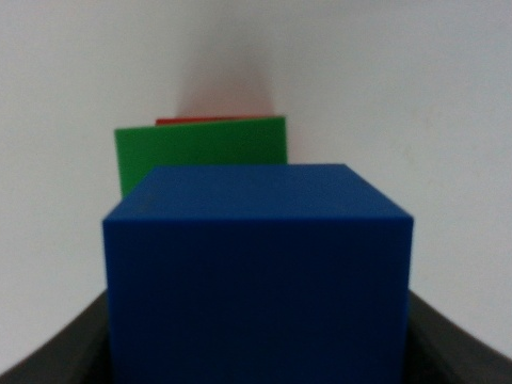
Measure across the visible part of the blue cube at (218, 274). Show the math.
Actual span ≈ 5.5 cm
Opposite edges: (107, 274), (408, 274)
Span in the image = 408 − 107 = 301 px
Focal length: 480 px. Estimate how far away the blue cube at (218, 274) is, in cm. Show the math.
Depth = focal length × actual span ÷ span in the image = 480 × 5.5 ÷ 301 = 8.8 cm
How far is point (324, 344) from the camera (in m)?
0.090
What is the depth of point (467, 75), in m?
0.226
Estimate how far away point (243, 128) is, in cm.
14.7
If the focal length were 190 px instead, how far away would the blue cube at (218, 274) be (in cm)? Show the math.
Depth = focal length × actual span ÷ span in the image = 190 × 5.5 ÷ 301 = 3.5 cm
